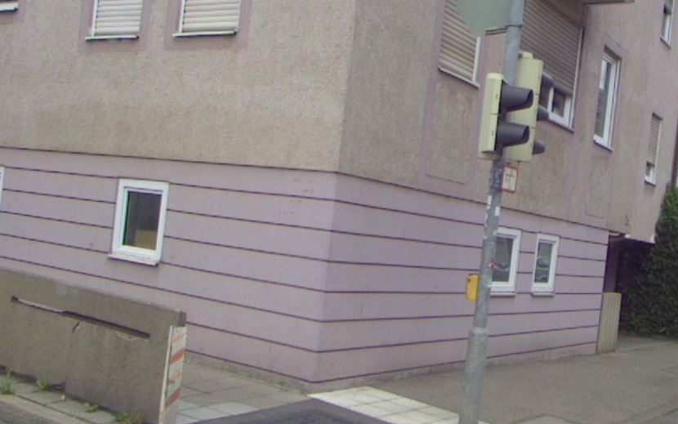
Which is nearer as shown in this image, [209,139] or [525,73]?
[525,73]

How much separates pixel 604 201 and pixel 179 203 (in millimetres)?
6855

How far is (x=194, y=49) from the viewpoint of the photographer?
802 cm

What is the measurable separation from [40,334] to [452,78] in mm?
4455

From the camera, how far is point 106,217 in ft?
28.6

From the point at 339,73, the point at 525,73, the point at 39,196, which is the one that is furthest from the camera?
the point at 39,196

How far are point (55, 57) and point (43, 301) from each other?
4.02 metres

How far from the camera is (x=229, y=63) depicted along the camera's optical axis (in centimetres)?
773

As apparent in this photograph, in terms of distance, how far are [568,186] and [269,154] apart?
16.7 feet

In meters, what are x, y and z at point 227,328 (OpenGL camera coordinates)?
(-1.01, -1.04, -7.54)

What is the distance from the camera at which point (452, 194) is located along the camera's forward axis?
8396 millimetres

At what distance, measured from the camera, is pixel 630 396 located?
29.7 ft

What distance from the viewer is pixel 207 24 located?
8.08 m

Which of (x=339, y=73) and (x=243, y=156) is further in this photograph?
(x=243, y=156)

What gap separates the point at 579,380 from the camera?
967 centimetres

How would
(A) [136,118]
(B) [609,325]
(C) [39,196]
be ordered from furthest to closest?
(B) [609,325] > (C) [39,196] > (A) [136,118]

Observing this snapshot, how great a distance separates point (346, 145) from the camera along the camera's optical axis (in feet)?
22.6

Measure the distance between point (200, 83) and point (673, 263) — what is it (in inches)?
499

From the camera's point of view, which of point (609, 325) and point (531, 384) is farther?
point (609, 325)

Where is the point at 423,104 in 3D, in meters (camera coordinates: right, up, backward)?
(0.83, 0.99, -7.78)

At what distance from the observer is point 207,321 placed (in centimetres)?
768

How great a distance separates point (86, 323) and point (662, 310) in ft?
47.5

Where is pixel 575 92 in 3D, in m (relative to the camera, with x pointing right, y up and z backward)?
(3.26, 1.57, -10.87)
